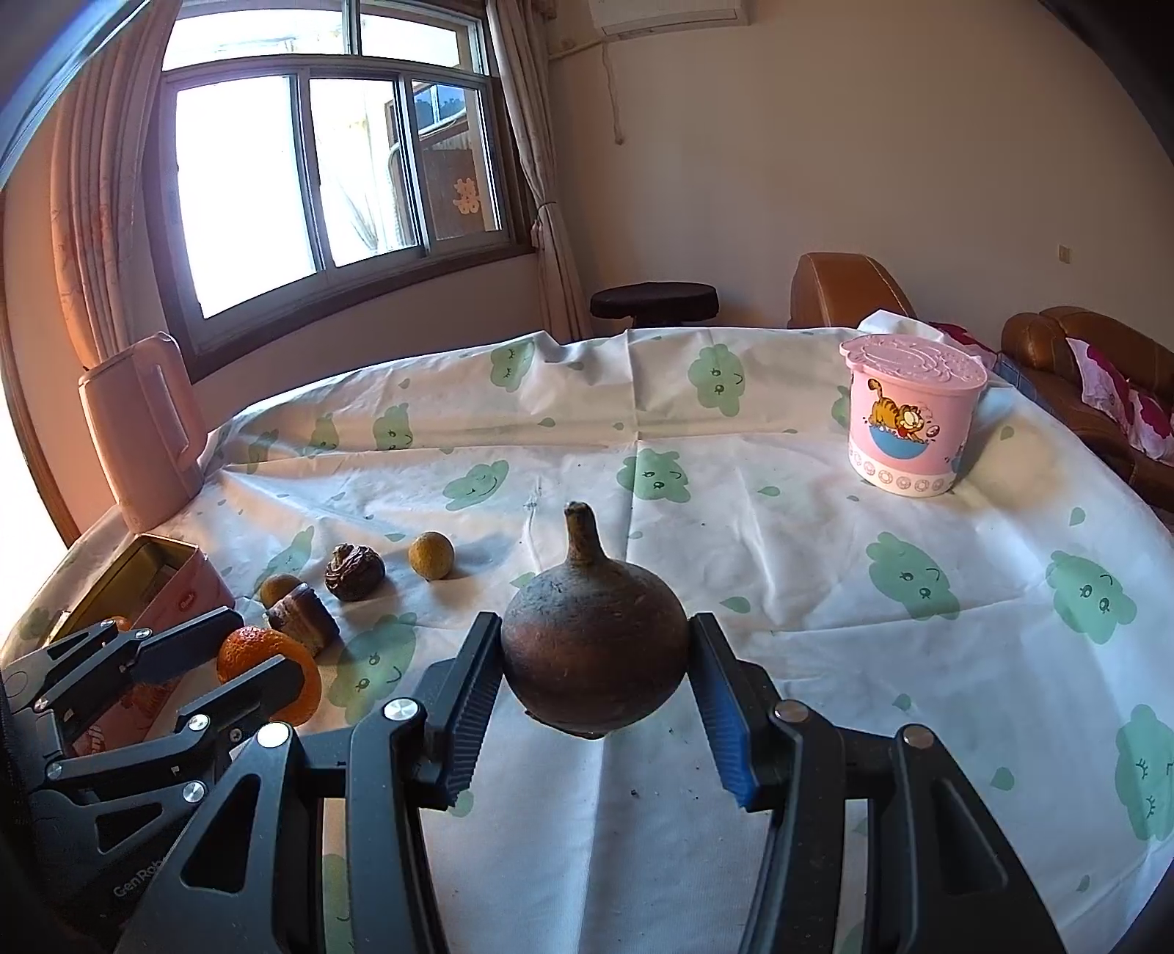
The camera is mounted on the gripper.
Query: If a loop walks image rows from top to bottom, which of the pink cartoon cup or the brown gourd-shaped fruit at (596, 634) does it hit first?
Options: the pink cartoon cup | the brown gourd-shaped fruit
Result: the pink cartoon cup
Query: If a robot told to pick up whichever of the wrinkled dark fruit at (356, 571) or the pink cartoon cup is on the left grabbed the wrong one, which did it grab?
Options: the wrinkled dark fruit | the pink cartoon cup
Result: the pink cartoon cup
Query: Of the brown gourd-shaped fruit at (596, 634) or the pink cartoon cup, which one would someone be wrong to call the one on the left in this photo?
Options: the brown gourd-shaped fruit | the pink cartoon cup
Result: the pink cartoon cup
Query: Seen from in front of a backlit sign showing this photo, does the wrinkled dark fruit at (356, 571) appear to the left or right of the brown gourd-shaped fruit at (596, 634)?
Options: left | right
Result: left
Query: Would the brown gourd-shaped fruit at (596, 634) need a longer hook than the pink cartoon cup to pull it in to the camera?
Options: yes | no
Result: no
